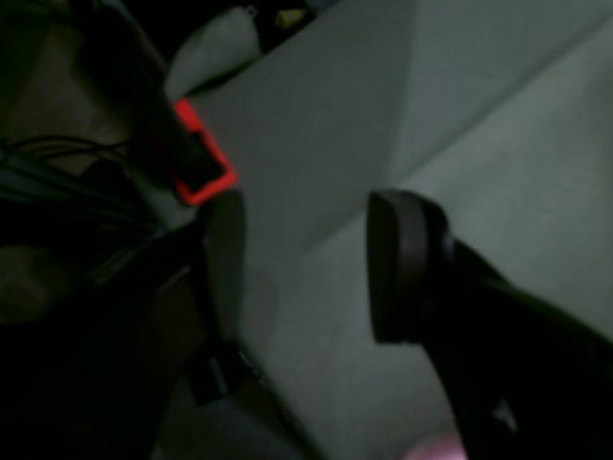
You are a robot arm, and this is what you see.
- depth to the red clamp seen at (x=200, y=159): 17 centimeters.
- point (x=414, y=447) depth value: 17 centimeters.
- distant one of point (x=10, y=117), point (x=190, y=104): Point (x=10, y=117).
